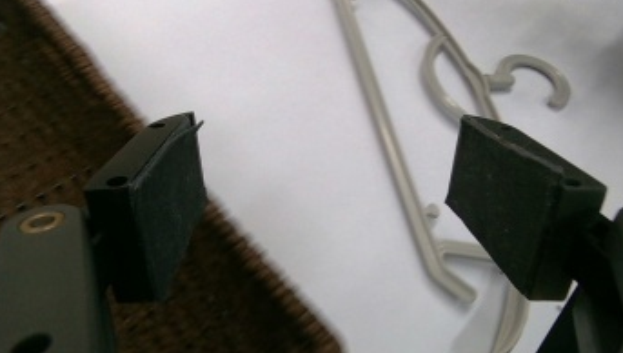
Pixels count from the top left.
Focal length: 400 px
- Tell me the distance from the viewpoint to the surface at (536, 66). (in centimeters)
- Estimated at 36.2 centimeters.
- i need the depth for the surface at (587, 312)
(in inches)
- Looks like 2.9 inches.
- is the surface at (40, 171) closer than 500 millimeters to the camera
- yep
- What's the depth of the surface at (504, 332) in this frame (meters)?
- About 0.227 meters from the camera.
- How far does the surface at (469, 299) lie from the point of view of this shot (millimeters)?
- 235 millimeters, roughly.
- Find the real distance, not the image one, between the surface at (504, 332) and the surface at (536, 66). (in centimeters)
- About 25.2 centimeters.
